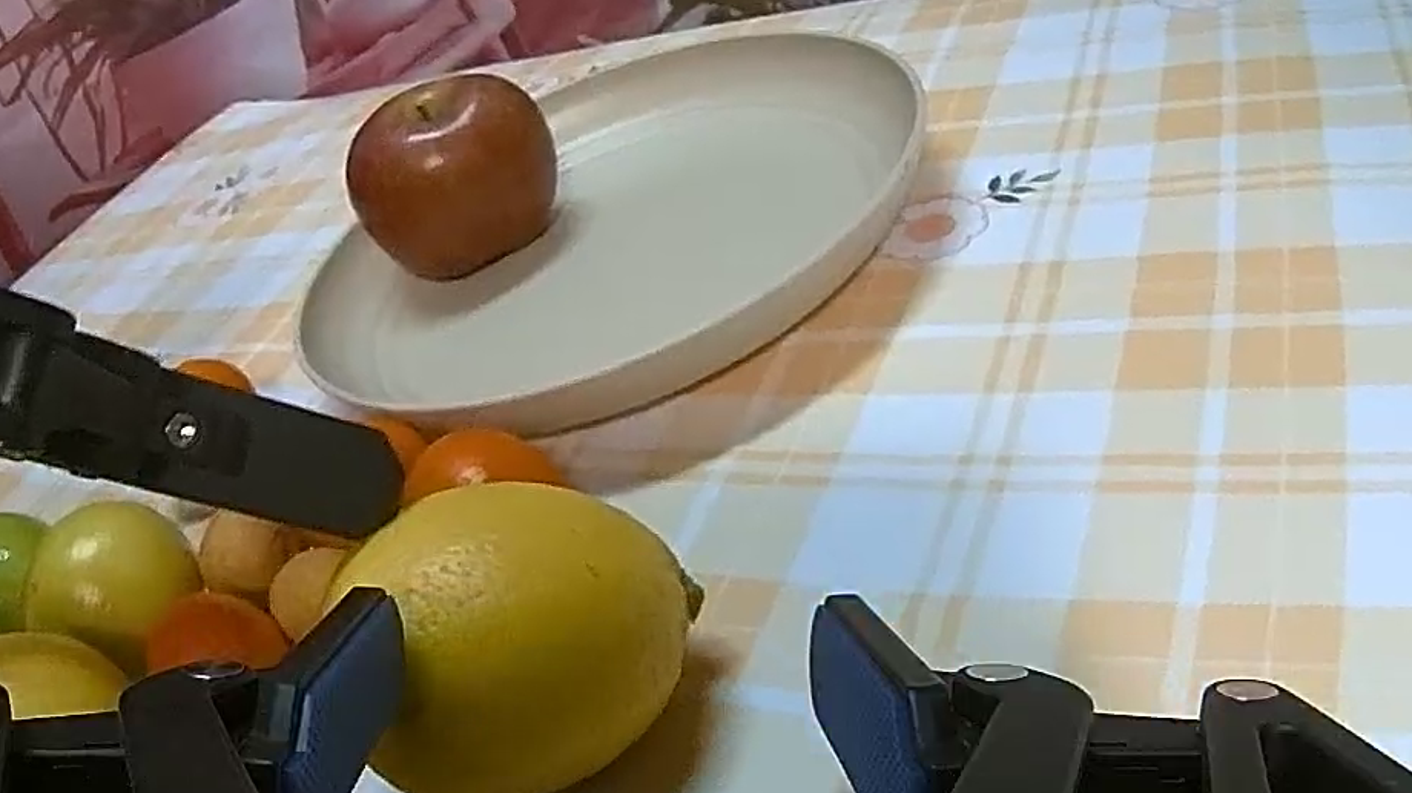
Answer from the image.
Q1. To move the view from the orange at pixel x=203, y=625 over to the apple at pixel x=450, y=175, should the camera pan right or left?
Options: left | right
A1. right

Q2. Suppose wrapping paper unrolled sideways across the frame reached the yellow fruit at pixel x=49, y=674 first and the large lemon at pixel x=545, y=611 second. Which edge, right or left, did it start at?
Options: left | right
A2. left

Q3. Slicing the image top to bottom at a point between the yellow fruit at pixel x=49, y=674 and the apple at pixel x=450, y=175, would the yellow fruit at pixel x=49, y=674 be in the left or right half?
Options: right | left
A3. left

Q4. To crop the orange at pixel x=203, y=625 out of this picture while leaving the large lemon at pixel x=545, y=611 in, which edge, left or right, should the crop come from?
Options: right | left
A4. left

